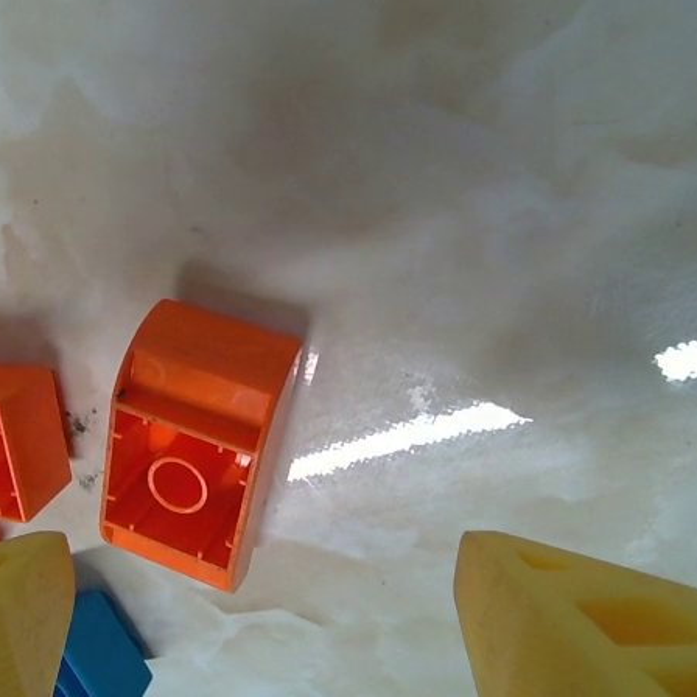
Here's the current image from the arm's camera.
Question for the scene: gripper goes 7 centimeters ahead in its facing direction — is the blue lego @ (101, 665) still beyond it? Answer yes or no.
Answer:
No.
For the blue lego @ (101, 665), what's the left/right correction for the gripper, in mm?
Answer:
43 left
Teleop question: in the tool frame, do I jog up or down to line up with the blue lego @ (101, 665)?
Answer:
down
